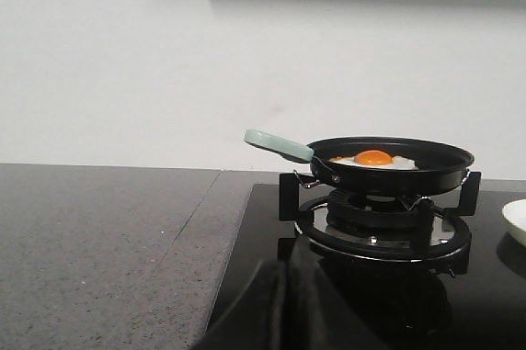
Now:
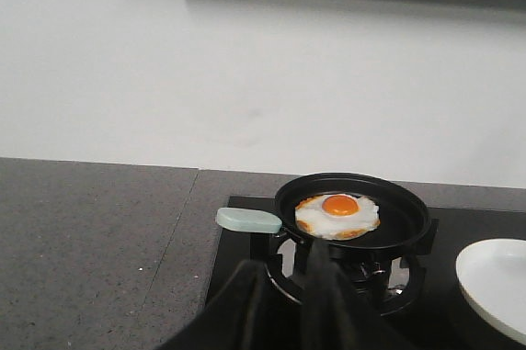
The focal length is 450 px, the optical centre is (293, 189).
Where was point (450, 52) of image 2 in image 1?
[470, 37]
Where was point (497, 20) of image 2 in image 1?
[514, 3]
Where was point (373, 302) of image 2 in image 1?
[419, 243]
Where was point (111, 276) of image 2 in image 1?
[132, 237]
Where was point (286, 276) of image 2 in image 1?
[319, 229]
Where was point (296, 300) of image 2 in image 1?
[332, 249]
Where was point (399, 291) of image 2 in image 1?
[445, 241]
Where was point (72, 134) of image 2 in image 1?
[96, 138]
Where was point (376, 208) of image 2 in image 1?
[411, 161]
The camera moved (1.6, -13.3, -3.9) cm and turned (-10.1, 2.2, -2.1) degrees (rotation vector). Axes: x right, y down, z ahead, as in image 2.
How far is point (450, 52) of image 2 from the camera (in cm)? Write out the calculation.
In image 1: (470, 37)
Lens distortion: small
With the camera's turn undone = (470, 37) rotated by (10.1, -2.2, 2.1) degrees = (471, -48)
Shift in y = -48 - 52 = -100 px
Pixels from centre = -48 - 189 = -237 px
Depth = (focal length · move down - pixels from centre · move ahead) / shift = (450 · (-13.3) - (-237) · (-3.9)) / (-100) = (-5985 - 924.3) / (-100) = -6909.3 / (-100) = 69.1 cm
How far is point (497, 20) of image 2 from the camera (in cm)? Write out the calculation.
In image 1: (514, 3)
Lens distortion: small
With the camera's turn undone = (514, 3) rotated by (10.1, -2.2, 2.1) degrees = (521, -84)
Shift in y = -84 - 20 = -104 px
Pixels from centre = -84 - 189 = -273 px
Depth = (focal length · move down - pixels from centre · move ahead) / shift = (450 · (-13.3) - (-273) · (-3.9)) / (-104) = (-5985 - 1064.7) / (-104) = -7049.7 / (-104) = 67.8 cm
